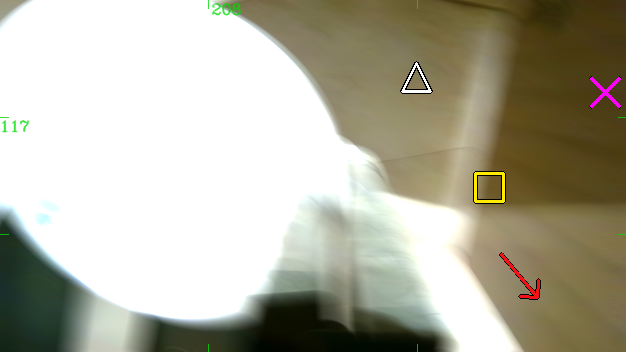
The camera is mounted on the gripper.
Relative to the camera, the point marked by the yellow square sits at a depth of 23.0 in.
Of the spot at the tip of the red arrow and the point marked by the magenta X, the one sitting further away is the spot at the tip of the red arrow.
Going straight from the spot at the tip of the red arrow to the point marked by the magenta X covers 9.2 in.
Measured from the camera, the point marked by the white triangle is 26.3 in away.
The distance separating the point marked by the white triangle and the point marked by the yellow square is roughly 9.5 in.
